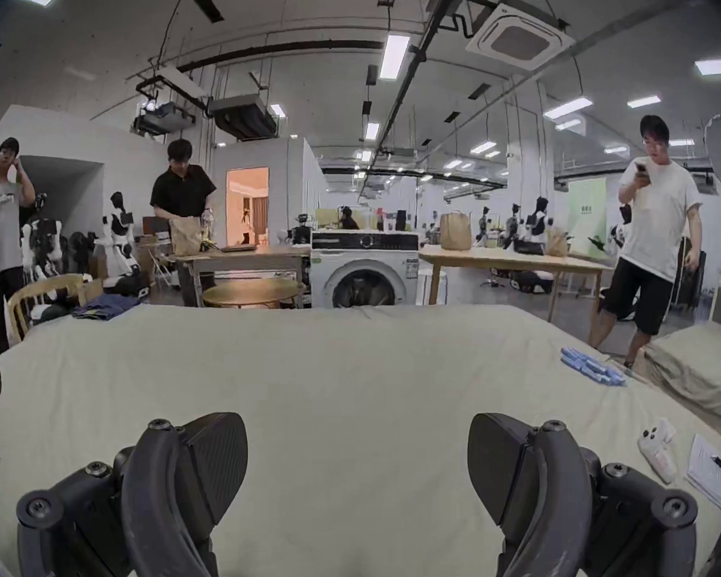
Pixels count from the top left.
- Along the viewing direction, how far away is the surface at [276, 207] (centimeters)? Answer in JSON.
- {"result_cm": 583.2}
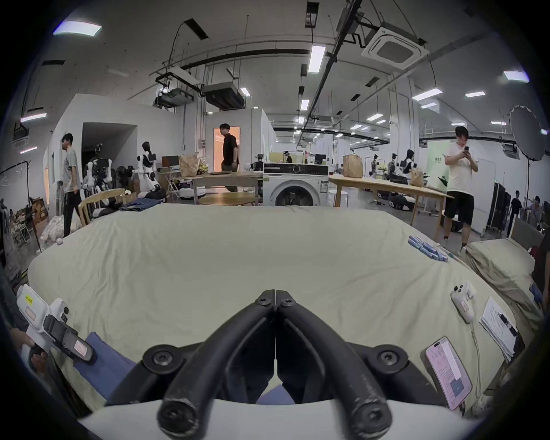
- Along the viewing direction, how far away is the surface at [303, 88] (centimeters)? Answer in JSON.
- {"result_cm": 610.0}
